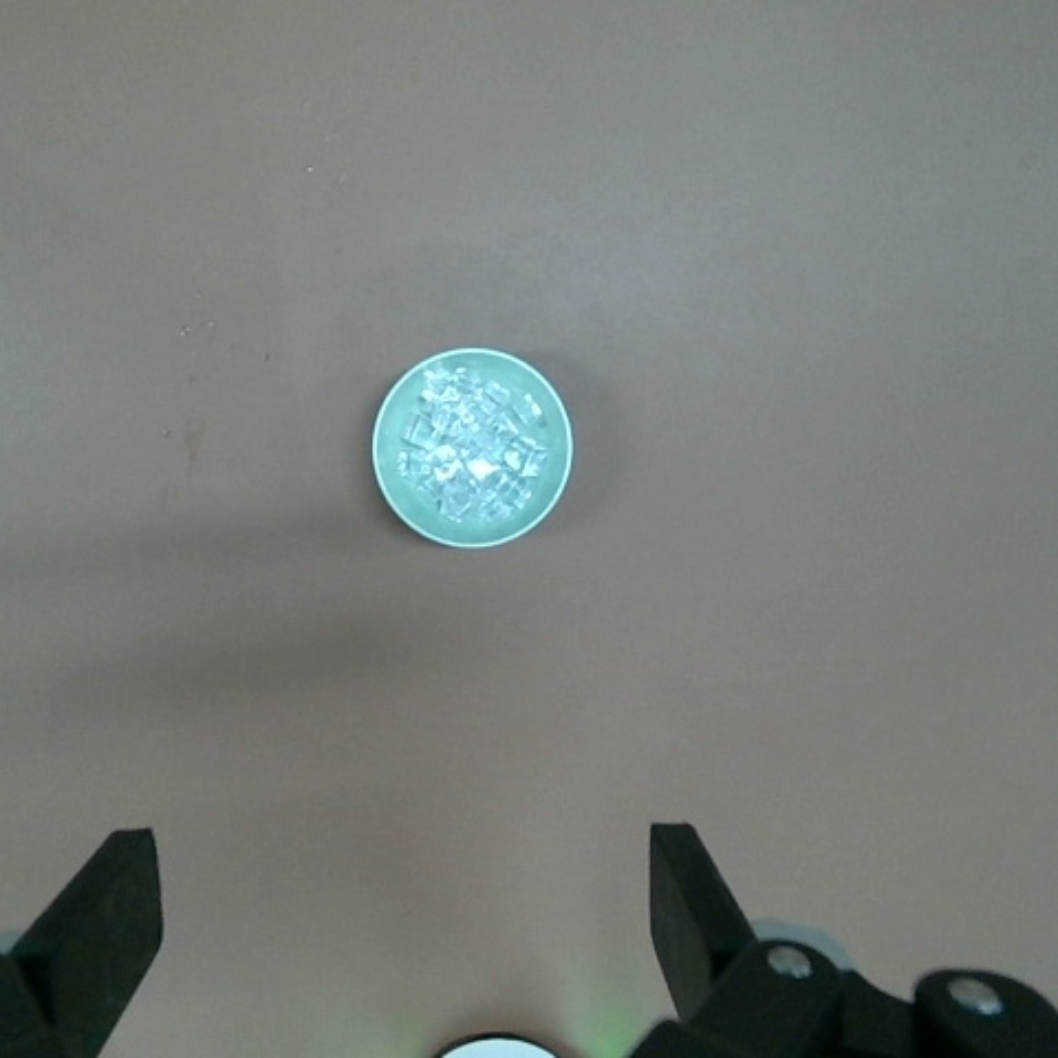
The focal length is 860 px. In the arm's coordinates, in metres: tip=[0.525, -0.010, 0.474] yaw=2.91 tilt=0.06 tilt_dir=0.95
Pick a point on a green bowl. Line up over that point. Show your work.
Green bowl: pixel (419, 508)
Going straight down, the gripper lands at: (453, 508)
Offset right in the picture ≈ -0.024 m
Offset up in the picture ≈ 0.002 m
Picture right, in the arm's axes = (cos(yaw), sin(yaw)) = (cos(2.91), sin(2.91)) = (-0.973, 0.230)
Picture up, in the arm's axes = (-sin(yaw), cos(yaw)) = (-0.230, -0.973)
Move = offset right × picture right + offset up × picture up = -0.024 × (-0.973, 0.230) + 0.002 × (-0.230, -0.973) = (0.023, -0.007) m
Goal = tip + move = (0.525, -0.010) + (0.023, -0.007) = (0.548, -0.017) m
Length of the move = √(0.023² + (-0.007)²) = 0.024 m
Lined up to begin with (within 0.02 m)? 0.024 ≥ 0.02, so no
